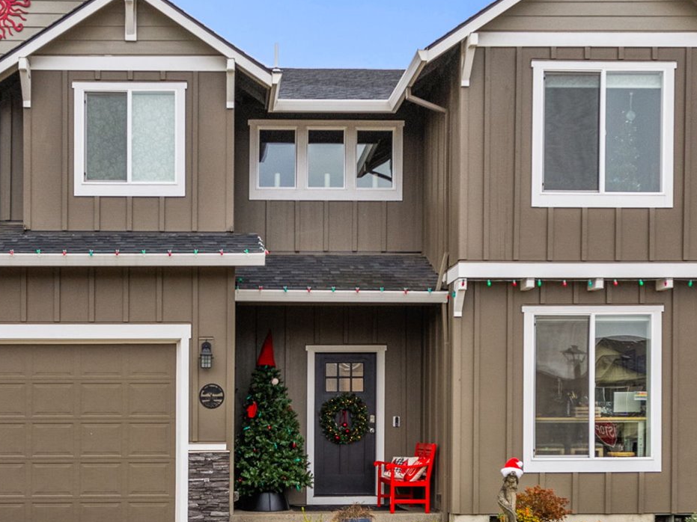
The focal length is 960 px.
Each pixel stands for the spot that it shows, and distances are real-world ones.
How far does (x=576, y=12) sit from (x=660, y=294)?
334 cm

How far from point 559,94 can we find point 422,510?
5184mm

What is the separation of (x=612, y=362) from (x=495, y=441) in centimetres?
164

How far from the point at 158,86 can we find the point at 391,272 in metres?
3.69

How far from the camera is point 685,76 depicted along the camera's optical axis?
1159 cm

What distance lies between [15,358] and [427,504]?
530 centimetres

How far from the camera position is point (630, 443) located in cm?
1122

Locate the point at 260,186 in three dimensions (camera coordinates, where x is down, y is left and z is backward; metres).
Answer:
(-1.00, 1.19, -13.04)

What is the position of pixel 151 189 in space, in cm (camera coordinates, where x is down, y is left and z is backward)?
(-85, 235, -1135)

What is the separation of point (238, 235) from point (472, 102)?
307cm

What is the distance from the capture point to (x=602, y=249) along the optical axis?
11.3 metres

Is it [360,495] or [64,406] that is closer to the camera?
[64,406]

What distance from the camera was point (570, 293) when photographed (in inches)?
445

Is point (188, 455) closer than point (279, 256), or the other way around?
point (188, 455)

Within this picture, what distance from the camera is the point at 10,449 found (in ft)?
34.4

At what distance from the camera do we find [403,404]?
41.9 ft

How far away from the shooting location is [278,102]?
41.1ft

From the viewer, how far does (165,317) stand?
10734 mm

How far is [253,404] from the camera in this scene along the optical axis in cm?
1179

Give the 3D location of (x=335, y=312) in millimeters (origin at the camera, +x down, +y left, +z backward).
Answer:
(682, 188, -12726)

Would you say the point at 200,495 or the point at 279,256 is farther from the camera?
the point at 279,256
